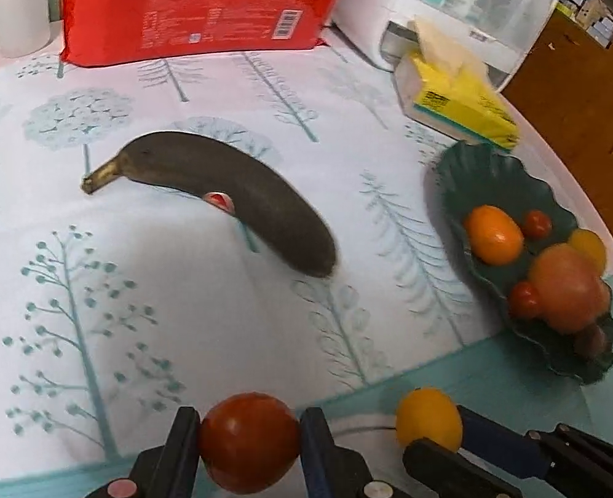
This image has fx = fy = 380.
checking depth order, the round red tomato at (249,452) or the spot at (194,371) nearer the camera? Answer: round red tomato at (249,452)
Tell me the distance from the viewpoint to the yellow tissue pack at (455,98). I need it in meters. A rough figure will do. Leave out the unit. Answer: 0.35
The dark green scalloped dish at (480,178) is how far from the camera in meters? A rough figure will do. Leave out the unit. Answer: 0.33
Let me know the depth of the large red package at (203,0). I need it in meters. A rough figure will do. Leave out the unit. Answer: 0.28
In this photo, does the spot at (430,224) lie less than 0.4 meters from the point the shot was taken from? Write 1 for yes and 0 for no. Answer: 1
